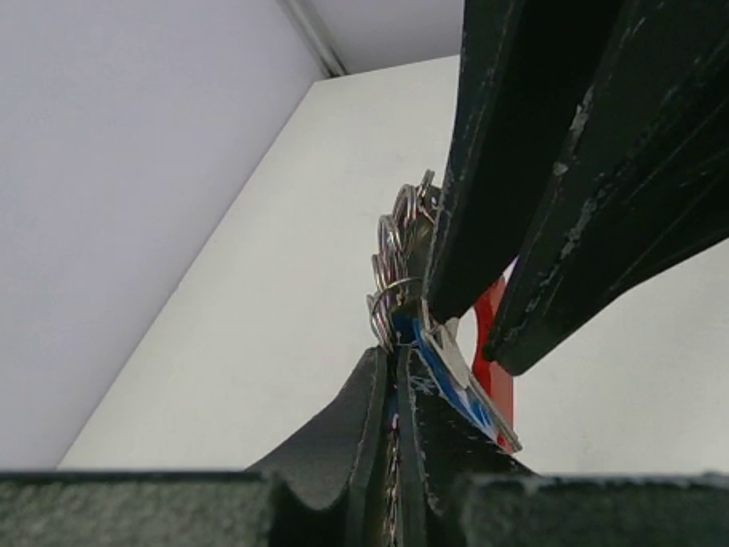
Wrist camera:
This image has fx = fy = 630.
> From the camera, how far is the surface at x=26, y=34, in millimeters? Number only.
646
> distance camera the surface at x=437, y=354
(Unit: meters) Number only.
0.15
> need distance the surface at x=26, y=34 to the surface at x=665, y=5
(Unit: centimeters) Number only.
71
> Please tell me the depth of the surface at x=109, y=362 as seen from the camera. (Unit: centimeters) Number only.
73
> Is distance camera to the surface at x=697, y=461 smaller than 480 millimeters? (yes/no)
yes
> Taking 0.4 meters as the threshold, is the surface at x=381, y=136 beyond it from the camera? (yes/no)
yes
